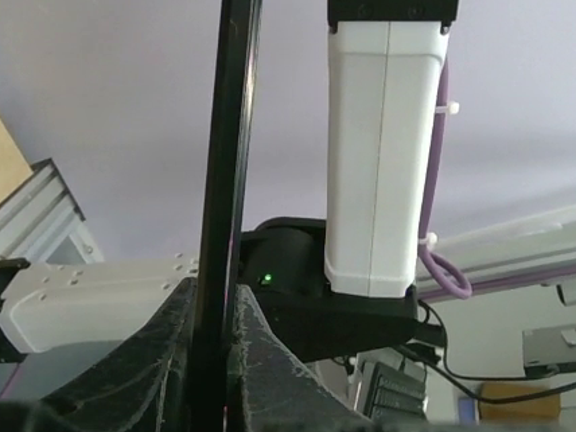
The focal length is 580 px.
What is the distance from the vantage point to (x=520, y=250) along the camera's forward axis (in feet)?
2.404

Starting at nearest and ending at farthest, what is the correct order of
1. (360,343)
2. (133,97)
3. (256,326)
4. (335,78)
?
(256,326) → (335,78) → (360,343) → (133,97)

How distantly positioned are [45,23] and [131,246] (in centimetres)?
32.8

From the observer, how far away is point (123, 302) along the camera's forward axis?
437 millimetres

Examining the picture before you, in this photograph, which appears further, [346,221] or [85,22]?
[85,22]

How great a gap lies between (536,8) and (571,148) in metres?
0.179

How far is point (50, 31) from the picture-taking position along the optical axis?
2.195 ft

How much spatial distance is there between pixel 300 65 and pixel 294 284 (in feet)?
1.156

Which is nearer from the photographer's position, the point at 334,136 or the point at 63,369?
the point at 334,136

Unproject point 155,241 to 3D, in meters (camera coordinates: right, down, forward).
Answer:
(-0.191, 0.037, 0.823)

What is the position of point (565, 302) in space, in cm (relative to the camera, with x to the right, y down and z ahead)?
(32.5, 10.1, 70.4)

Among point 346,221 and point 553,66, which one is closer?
point 346,221

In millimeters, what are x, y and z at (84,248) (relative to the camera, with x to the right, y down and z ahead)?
(-282, 44, 781)

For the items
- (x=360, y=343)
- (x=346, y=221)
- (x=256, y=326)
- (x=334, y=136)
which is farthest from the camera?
(x=360, y=343)

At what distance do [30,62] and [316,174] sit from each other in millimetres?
385

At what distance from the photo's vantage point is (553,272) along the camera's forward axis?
69.0 cm

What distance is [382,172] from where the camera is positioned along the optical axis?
1.048 ft

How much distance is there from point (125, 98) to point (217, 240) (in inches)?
25.93

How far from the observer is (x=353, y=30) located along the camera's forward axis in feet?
0.886

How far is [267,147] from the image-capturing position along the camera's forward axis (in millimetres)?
718

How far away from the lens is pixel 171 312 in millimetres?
115

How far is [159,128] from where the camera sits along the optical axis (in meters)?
0.724

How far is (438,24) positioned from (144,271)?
29.7cm
